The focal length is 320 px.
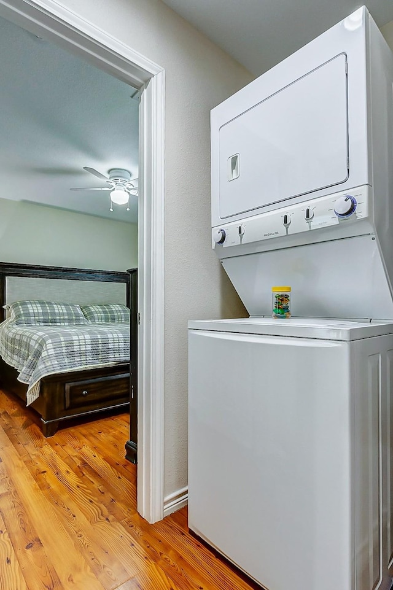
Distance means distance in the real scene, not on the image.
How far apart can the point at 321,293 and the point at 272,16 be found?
1501 millimetres

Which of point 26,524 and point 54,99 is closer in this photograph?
point 26,524

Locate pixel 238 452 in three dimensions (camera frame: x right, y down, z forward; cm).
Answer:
(15, 55, 111)

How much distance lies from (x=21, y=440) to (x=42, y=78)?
258cm

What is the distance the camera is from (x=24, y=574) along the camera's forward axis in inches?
45.6

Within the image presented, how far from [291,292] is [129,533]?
1.24m

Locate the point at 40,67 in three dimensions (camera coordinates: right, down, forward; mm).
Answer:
(-1002, -1466, 2049)

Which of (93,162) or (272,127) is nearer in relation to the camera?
(272,127)

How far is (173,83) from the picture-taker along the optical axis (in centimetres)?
158

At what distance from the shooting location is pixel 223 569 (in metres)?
1.17

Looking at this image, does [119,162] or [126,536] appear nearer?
[126,536]

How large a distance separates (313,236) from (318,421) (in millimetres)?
625

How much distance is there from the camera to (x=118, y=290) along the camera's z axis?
17.1 feet

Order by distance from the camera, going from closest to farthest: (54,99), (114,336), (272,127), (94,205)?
(272,127) < (54,99) < (114,336) < (94,205)

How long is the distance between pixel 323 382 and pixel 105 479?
1.52 m

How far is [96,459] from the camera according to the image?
2.08 metres

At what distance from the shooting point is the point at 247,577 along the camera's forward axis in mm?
1127

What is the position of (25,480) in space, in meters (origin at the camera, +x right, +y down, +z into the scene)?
(-0.98, 1.06, 1.82)

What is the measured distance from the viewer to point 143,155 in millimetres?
1516

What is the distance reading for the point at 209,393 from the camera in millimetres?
1236

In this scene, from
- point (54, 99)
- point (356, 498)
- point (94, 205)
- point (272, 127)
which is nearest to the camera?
point (356, 498)

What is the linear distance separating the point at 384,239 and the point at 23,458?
2405 mm

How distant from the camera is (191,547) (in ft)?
4.17
